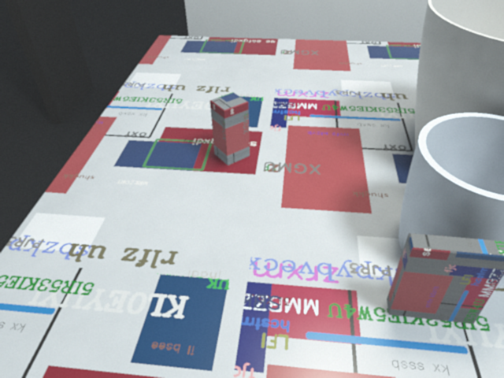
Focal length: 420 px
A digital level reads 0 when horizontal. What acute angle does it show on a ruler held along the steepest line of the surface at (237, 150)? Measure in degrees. 90
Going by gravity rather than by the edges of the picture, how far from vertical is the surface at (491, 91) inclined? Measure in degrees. 6
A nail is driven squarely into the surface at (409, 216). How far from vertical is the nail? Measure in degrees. 86
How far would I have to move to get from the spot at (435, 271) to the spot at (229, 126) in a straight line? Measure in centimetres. 20.8
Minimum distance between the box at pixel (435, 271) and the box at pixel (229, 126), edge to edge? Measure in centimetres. 18.7
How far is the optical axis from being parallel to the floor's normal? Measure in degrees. 49
